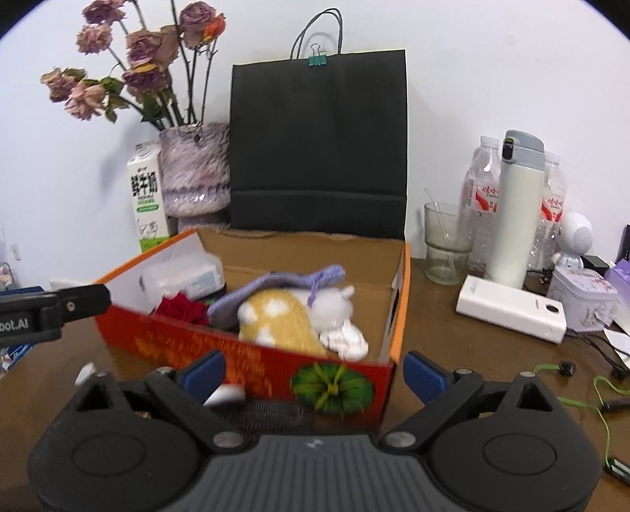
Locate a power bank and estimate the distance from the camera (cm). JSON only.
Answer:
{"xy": [512, 309], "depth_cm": 29.0}

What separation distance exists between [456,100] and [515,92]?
12.1cm

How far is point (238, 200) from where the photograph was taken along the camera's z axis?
0.414 metres

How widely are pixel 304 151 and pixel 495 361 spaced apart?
0.351 meters

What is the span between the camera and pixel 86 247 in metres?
0.692

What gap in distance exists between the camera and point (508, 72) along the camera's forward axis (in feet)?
1.048

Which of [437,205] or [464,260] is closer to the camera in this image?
[464,260]

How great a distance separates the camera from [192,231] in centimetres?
43.7

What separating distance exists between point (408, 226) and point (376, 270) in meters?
0.160

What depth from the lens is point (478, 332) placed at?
298mm

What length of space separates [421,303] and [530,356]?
6.26 inches

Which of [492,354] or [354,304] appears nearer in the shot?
[492,354]

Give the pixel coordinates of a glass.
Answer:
(447, 244)

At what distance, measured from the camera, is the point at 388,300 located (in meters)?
0.369

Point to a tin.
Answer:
[583,299]

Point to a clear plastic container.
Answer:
(183,274)

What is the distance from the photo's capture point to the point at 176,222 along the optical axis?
0.509 meters

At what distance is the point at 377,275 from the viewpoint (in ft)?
1.275

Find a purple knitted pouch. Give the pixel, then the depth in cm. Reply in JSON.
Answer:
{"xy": [276, 284], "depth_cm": 26.8}

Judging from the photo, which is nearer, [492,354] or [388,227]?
[492,354]

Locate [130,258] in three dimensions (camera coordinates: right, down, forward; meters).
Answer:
(-0.496, -0.069, 0.664)

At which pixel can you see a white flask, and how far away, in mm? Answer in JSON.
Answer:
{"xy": [516, 213], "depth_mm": 303}

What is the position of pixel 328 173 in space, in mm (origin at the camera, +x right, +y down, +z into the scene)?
(16, -149, 376)
